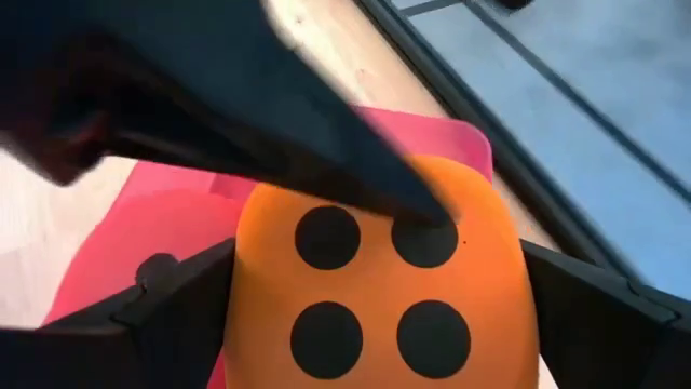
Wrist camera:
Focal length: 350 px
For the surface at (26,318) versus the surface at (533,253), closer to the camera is the surface at (533,253).
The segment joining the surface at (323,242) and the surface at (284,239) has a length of 1.0 cm.
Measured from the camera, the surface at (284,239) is 9.2 cm away.
